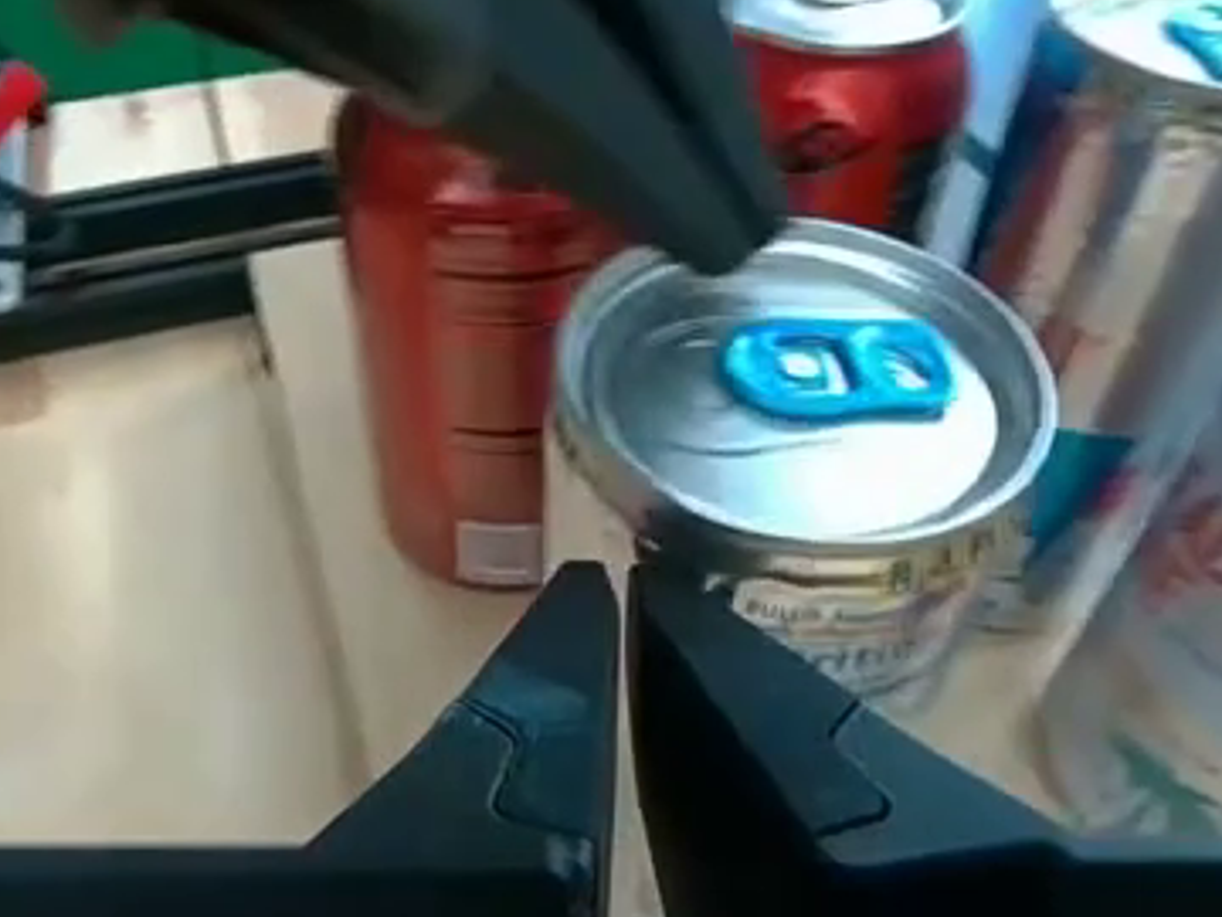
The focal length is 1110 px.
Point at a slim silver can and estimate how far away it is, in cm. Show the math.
Position in the image: (802, 412)
Edge pixels: (596, 275), (1002, 546)
Span in the image = sqrt((1002 - 596)**2 + (546 - 275)**2) = 488 px
True span ~ 5.2 cm
Distance = focal length * true span / span in the image = 1110 * 5.2 / 488 = 11.8 cm
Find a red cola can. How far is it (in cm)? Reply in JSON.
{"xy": [840, 5], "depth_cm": 20.6}
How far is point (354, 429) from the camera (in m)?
0.299
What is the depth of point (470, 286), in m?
0.190
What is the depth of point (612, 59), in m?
0.109
